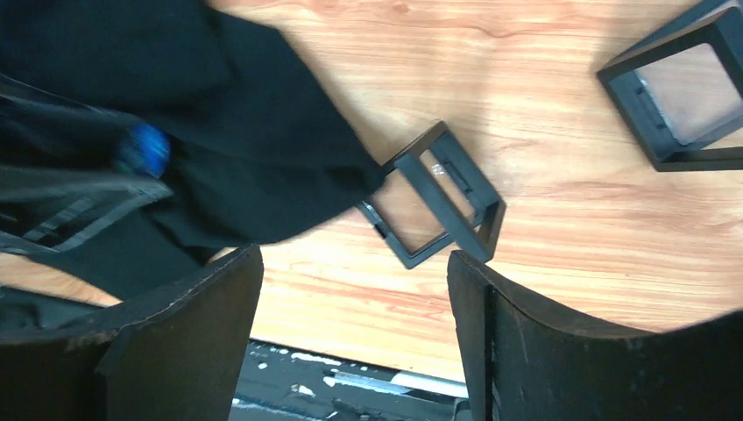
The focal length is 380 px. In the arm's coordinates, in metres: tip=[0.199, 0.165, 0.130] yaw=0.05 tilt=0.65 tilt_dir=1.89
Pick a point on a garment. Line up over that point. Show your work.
Garment: pixel (163, 60)
Going straight down, the gripper lands at: (394, 191)
Offset right in the picture ≈ -0.155 m
Offset up in the picture ≈ 0.089 m
Picture right, in the arm's axes = (cos(yaw), sin(yaw)) = (cos(0.05), sin(0.05)) = (0.999, 0.050)
Picture up, in the arm's axes = (-sin(yaw), cos(yaw)) = (-0.050, 0.999)
Move = offset right × picture right + offset up × picture up = -0.155 × (0.999, 0.050) + 0.089 × (-0.050, 0.999) = (-0.159, 0.081) m
Target = tip + move = (0.199, 0.165) + (-0.159, 0.081) = (0.040, 0.246) m
Length of the move = √((-0.159)² + 0.081²) = 0.178 m
Lined up before moving (within 0.02 m)? 0.178 ≥ 0.02, so no
